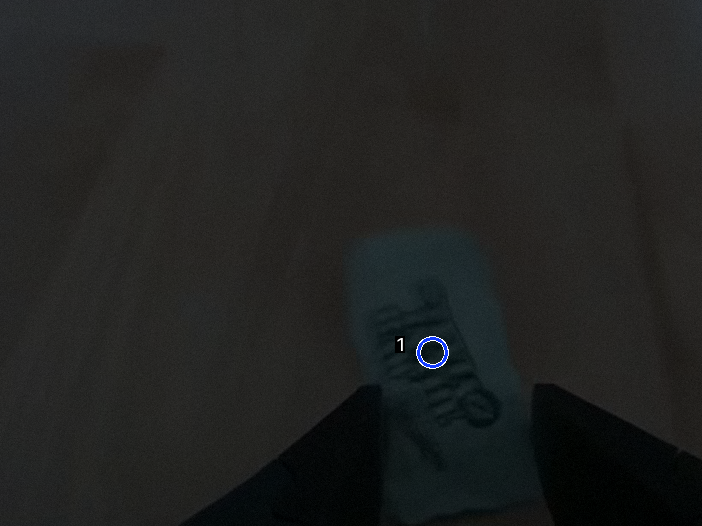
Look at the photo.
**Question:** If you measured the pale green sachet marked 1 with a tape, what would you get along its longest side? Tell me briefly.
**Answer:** Probably 6.5 cm.

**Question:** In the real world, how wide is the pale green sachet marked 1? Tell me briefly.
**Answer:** Maybe 3.0 cm.

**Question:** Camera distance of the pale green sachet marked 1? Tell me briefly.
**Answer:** Approximately 11.7 cm.

